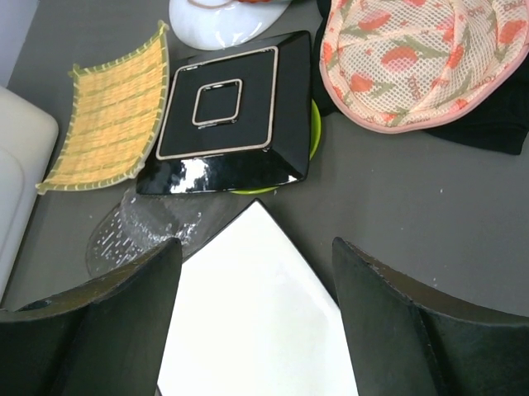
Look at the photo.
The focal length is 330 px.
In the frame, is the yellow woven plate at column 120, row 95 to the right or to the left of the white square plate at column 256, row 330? Left
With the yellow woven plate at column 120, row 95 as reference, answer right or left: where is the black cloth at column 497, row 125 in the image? Right
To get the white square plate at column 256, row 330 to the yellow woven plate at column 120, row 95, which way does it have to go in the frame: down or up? Up
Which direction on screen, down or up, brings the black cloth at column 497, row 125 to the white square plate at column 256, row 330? Down
